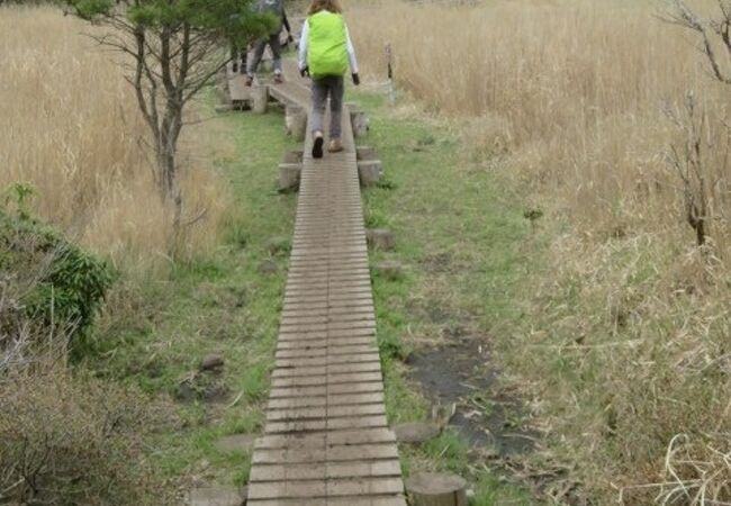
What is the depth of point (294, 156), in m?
8.484
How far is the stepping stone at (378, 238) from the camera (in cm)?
655.9
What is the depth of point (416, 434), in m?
3.893
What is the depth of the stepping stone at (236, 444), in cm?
388.9
